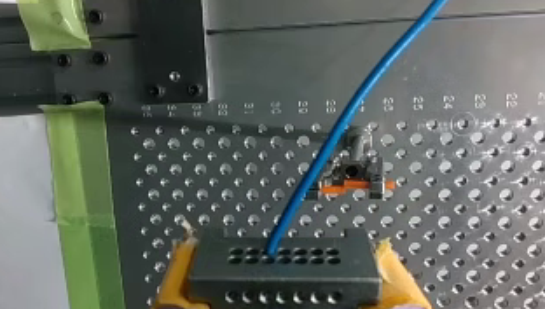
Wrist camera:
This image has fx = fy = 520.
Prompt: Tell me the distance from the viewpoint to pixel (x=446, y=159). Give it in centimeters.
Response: 37 centimeters

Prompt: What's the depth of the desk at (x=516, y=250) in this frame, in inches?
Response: 15 inches

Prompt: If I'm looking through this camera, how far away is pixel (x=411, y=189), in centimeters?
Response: 38 centimeters

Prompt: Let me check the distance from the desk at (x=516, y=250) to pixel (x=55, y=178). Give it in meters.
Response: 0.36 meters

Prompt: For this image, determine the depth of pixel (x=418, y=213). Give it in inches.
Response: 15 inches

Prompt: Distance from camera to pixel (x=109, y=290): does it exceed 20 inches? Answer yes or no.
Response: no

